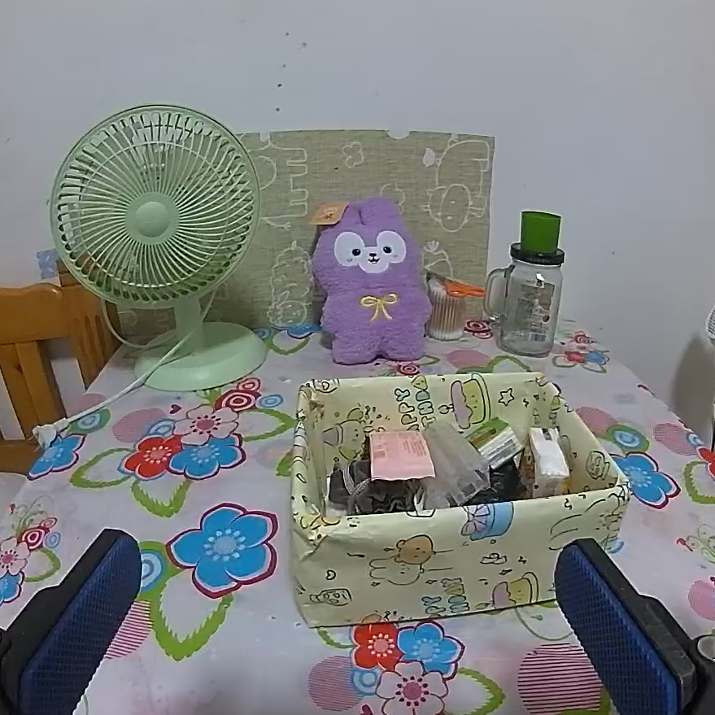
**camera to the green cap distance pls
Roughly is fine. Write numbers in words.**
fifty-seven centimetres

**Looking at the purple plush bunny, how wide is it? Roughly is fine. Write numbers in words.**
thirteen centimetres

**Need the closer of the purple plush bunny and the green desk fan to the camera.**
the green desk fan

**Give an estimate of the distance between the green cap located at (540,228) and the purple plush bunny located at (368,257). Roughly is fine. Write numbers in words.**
twenty-two centimetres

